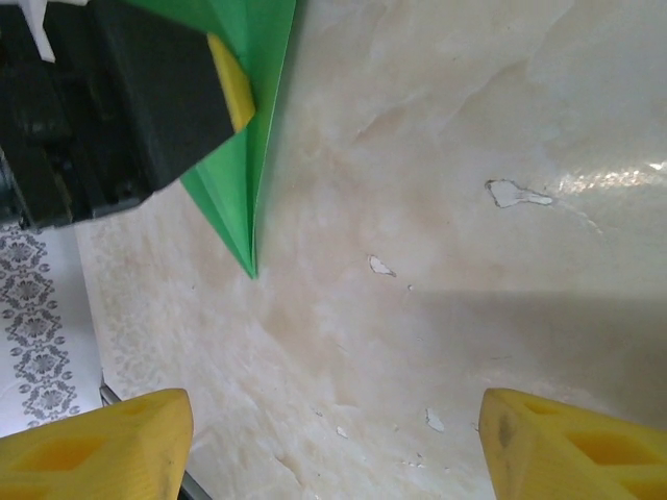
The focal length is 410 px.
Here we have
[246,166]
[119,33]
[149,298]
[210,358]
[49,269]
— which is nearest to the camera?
[119,33]

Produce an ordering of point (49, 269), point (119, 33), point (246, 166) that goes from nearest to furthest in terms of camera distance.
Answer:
point (119, 33) → point (246, 166) → point (49, 269)

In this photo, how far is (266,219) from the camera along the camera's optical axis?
7.59 inches

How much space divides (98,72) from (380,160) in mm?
92

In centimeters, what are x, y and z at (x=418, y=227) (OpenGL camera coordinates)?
(2.6, 0.8, -12.7)

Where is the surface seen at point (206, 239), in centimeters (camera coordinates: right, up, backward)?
(-7.7, 0.9, -24.9)

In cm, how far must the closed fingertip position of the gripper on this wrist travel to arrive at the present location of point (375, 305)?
5.9

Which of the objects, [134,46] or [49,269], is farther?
[49,269]

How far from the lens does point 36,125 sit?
0.357 ft

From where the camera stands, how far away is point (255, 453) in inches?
9.83

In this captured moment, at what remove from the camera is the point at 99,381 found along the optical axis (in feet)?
2.23

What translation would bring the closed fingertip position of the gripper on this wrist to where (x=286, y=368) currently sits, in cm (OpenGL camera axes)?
(-2.4, -2.1, -11.0)

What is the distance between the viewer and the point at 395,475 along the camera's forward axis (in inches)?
6.11

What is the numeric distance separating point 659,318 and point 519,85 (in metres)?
0.06

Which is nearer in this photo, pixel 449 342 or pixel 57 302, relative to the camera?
pixel 449 342

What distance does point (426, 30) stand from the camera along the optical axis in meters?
0.11

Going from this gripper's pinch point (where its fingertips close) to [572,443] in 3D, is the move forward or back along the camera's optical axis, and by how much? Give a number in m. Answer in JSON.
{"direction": "back", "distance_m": 0.026}

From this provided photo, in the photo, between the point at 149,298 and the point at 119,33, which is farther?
the point at 149,298

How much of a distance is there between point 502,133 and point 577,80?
0.02 metres

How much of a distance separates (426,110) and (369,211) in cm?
3.9

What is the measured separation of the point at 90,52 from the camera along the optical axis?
0.409ft

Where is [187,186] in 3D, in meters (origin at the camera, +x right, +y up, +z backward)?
(-0.068, 0.031, -0.189)

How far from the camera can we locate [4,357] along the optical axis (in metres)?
0.60

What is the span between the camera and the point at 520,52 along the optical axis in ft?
0.31

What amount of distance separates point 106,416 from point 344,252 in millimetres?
97

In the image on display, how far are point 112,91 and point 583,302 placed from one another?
5.77 inches

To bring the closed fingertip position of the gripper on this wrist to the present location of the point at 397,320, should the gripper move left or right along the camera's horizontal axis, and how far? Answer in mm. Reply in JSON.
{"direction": "right", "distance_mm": 21}
